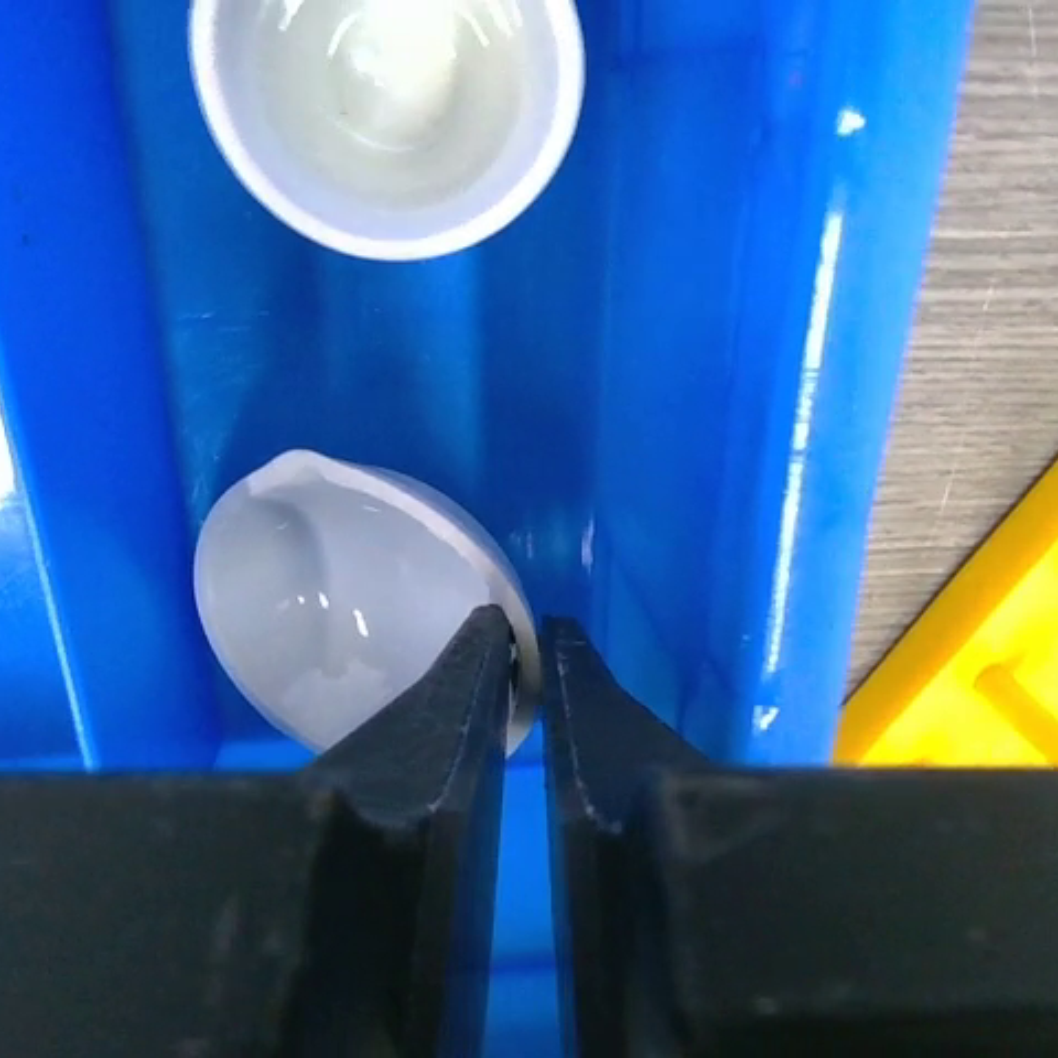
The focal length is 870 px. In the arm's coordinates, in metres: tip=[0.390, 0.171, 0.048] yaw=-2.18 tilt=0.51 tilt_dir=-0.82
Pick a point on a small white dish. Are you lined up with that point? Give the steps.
Small white dish: pixel (347, 629)
Where the gripper would land: (520, 632)
Gap right in the picture ~ -0.031 m
Gap up in the picture ~ -0.003 m
Picture right, in the arm's axes = (cos(yaw), sin(yaw)) = (cos(-2.18), sin(-2.18)) = (-0.572, -0.820)
Picture up, in the arm's axes = (-sin(yaw), cos(yaw)) = (0.820, -0.572)
Move = gap right * picture right + gap up * picture up = -0.031 * (-0.572, -0.820) + (-0.003) * (0.820, -0.572) = (0.015, 0.027) m
Goal = tip + move = (0.390, 0.171) + (0.015, 0.027) = (0.405, 0.198) m
Distance to move = sqrt(0.015**2 + 0.027**2) = 0.031 m
Lined up (within 0.02 m)? 0.031 >= 0.02, so no
